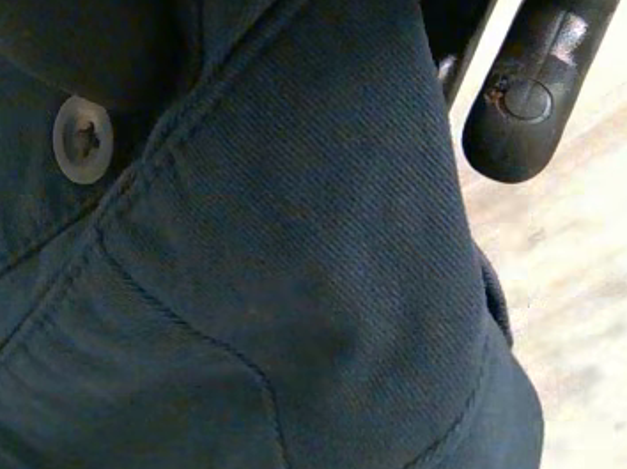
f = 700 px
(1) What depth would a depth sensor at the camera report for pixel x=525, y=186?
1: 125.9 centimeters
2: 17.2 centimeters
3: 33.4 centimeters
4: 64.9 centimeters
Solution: 4: 64.9 centimeters
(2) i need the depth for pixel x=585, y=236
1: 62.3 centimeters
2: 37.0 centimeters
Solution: 1: 62.3 centimeters
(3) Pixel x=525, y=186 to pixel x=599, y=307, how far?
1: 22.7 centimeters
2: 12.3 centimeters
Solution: 2: 12.3 centimeters
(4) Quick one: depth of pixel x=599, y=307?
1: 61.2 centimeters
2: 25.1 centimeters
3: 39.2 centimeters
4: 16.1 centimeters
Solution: 1: 61.2 centimeters
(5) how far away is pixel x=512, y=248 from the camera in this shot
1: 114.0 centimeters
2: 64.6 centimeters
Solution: 2: 64.6 centimeters
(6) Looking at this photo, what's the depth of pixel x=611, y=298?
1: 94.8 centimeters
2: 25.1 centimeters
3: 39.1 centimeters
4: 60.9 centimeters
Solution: 4: 60.9 centimeters
